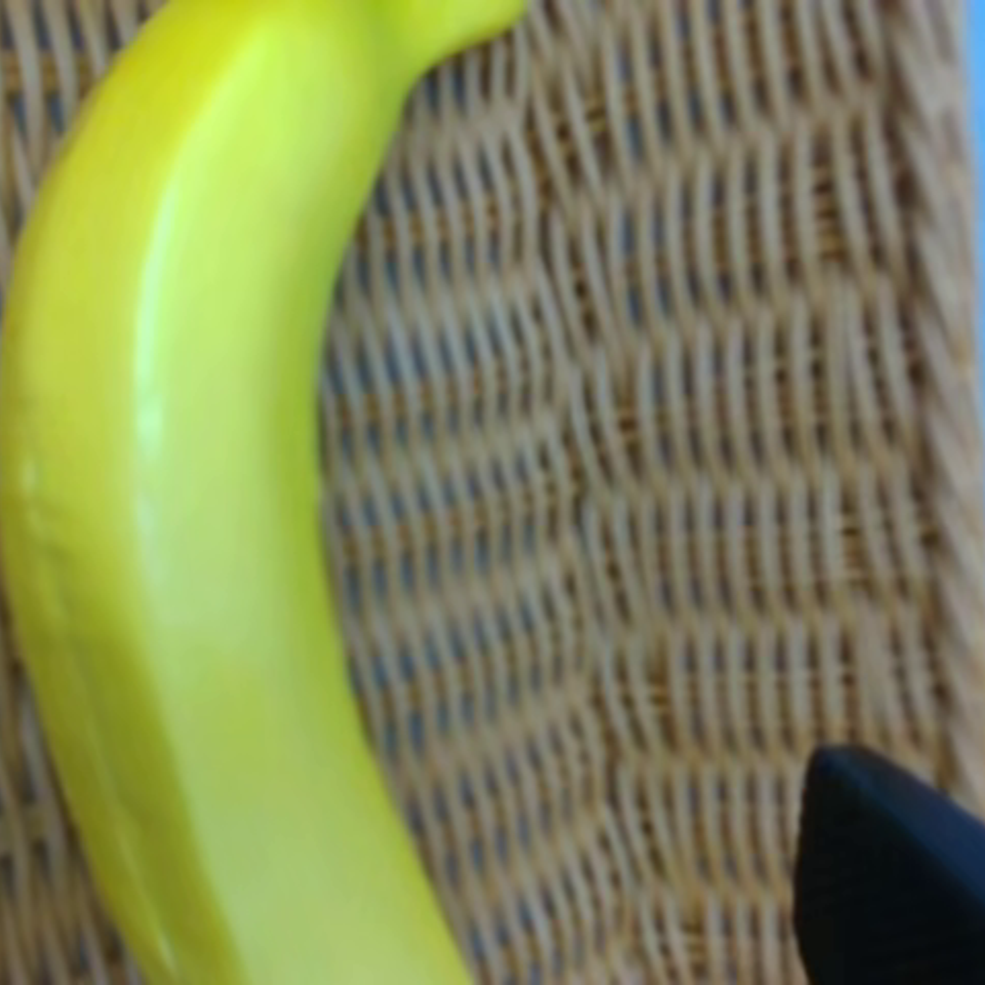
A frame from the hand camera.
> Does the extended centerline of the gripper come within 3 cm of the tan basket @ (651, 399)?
no
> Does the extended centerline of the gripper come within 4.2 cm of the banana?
no
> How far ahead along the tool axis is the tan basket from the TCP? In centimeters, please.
8.7 cm
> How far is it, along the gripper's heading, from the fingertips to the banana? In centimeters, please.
3.4 cm
